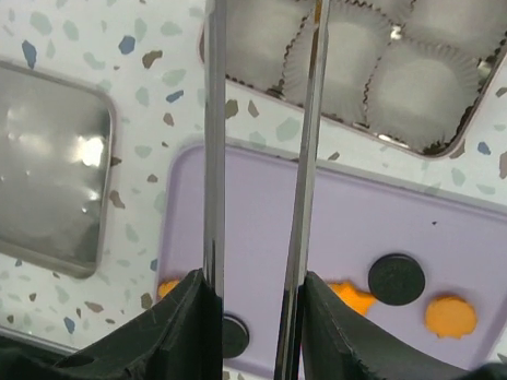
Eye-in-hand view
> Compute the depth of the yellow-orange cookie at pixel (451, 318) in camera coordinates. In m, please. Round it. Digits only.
0.36
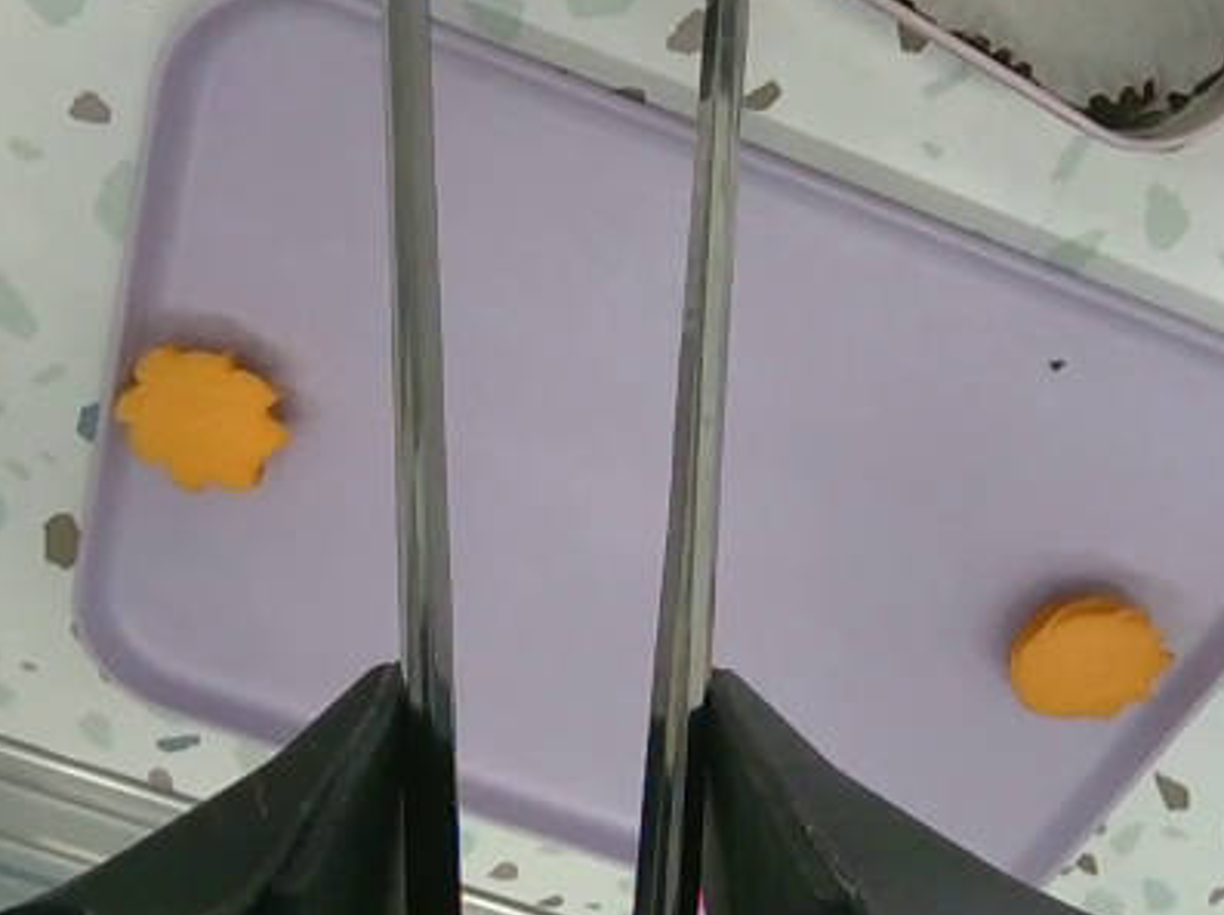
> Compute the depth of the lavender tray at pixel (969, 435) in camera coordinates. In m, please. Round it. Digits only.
0.31
